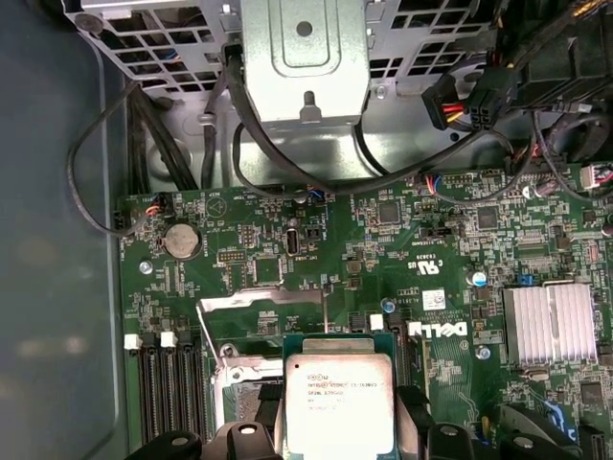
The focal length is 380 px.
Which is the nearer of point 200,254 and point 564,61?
point 564,61

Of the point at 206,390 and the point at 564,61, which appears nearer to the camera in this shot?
the point at 564,61

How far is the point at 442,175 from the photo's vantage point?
0.23 meters

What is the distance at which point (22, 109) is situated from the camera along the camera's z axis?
0.517 feet

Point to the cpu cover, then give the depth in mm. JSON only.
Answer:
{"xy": [240, 299], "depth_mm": 224}

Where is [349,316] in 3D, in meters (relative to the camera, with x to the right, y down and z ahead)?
(0.026, 0.047, 0.223)

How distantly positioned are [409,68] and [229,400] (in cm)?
22.2

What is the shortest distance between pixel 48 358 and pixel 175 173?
12.2 cm

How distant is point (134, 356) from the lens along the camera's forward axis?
8.38 inches

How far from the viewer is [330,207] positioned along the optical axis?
226mm

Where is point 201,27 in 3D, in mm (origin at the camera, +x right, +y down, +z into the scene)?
(-47, -94, 170)

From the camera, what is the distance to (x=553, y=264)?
8.77 inches

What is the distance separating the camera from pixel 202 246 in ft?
0.74

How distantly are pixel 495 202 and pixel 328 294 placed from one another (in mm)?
114

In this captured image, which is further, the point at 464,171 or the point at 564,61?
the point at 464,171

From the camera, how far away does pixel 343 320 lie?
8.76 inches

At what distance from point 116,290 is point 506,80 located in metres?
0.22

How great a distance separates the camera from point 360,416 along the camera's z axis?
14.7 centimetres

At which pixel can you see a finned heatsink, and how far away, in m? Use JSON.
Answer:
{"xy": [551, 326], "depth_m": 0.210}

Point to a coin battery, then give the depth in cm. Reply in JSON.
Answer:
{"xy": [179, 240], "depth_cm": 22.0}
